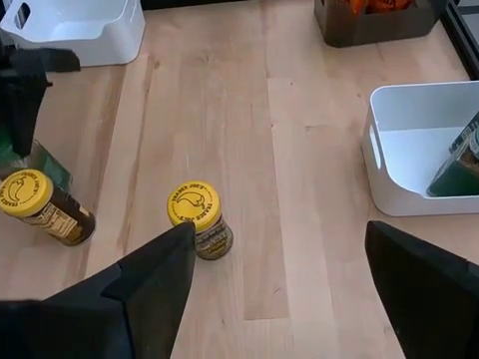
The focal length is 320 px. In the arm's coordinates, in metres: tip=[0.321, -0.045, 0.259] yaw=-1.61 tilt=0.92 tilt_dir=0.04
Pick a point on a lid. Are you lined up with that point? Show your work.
Lid: at (193, 199)
Spot straight below the gripper: (282, 333)
Error right in the image ≈ -0.076 m
Error up in the image ≈ 0.098 m
Image right, in the arm's axes = (cos(yaw), sin(yaw)) = (cos(-1.61), sin(-1.61)) = (-0.039, -0.999)
Image up, in the arm's axes = (-sin(yaw), cos(yaw)) = (0.999, -0.039)
Move = error right · image right + error up · image up = -0.076 · (-0.039, -0.999) + 0.098 · (0.999, -0.039) = (0.101, 0.072) m
New position = tip + move = (0.321, -0.045) + (0.101, 0.072) = (0.422, 0.027) m
Length of the move = √(0.101² + 0.072²) = 0.124 m
Lined up (within 0.02 m)? 0.124 ≥ 0.02, so no
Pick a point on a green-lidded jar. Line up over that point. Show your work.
Green-lidded jar: at (472, 170)
Spot straight below the gripper: (282, 333)
Error right in the image ≈ 0.194 m
Error up in the image ≈ 0.136 m
Image right, in the arm's axes = (cos(yaw), sin(yaw)) = (cos(-1.61), sin(-1.61)) = (-0.039, -0.999)
Image up, in the arm's axes = (-sin(yaw), cos(yaw)) = (0.999, -0.039)
Move = error right · image right + error up · image up = 0.194 · (-0.039, -0.999) + 0.136 · (0.999, -0.039) = (0.128, -0.199) m
New position = tip + move = (0.321, -0.045) + (0.128, -0.199) = (0.449, -0.244) m
Length of the move = √(0.128² + (-0.199)²) = 0.237 m
Lined up to begin with (within 0.02 m)? 0.237 ≥ 0.02, so no
